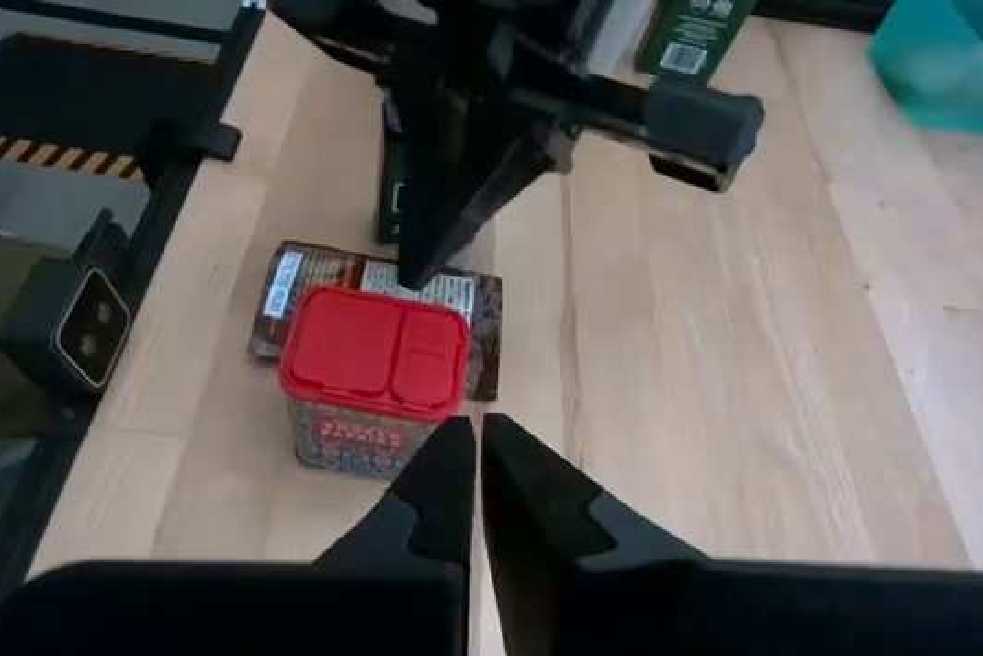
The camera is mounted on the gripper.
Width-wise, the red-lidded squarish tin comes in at sixty-five millimetres.
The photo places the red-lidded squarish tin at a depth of two hundred fourteen millimetres.
